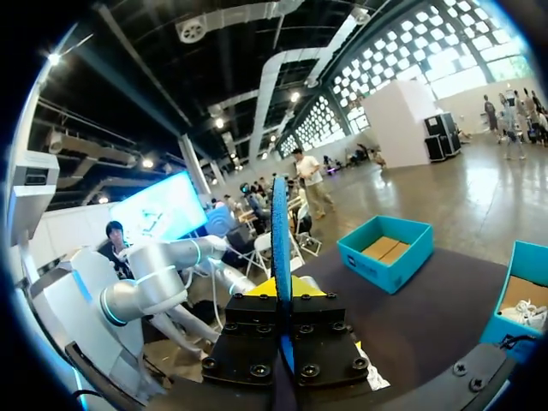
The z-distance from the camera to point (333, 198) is 536 cm.
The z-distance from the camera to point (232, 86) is 456 cm.
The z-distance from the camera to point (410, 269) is 55 cm.
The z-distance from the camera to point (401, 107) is 406 cm.
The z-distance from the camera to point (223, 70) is 379 cm.
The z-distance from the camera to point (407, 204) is 279 cm.
